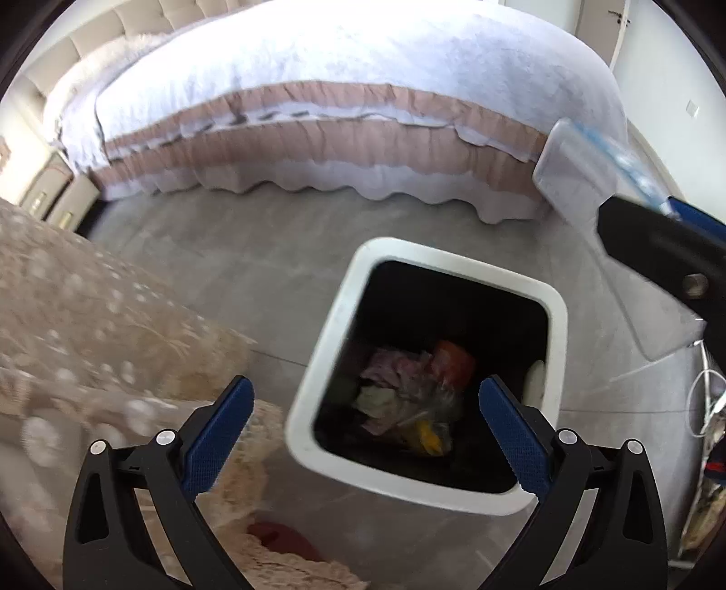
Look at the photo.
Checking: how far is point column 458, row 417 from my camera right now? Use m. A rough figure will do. 0.39
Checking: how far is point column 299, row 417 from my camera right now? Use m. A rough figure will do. 0.19
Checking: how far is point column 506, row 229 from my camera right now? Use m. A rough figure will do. 0.59
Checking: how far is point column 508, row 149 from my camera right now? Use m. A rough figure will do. 0.38
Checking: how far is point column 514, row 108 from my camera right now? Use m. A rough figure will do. 0.31
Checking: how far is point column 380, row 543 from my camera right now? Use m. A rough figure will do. 0.35
